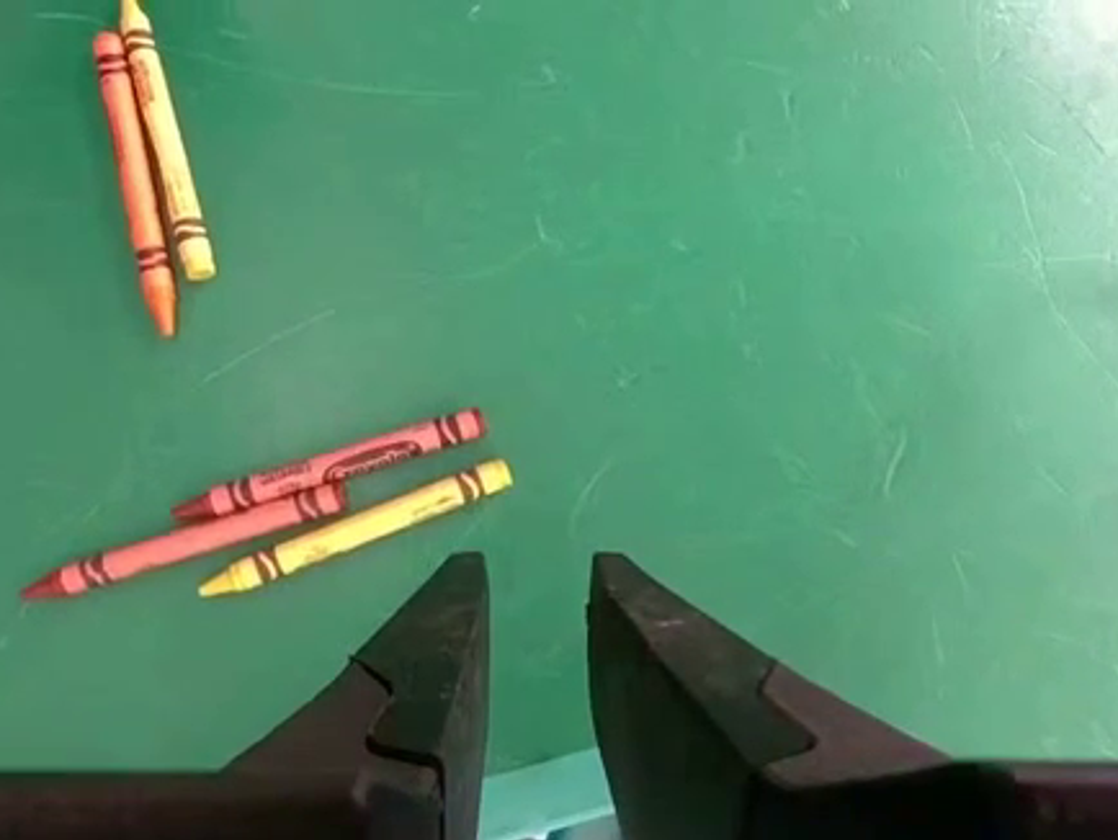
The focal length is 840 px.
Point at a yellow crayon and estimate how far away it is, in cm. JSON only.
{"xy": [446, 493], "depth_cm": 23.7}
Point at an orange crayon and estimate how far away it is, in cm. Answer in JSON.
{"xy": [109, 47], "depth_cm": 24.4}
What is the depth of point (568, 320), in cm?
25.2
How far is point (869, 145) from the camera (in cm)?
26.6
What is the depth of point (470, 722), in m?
0.075
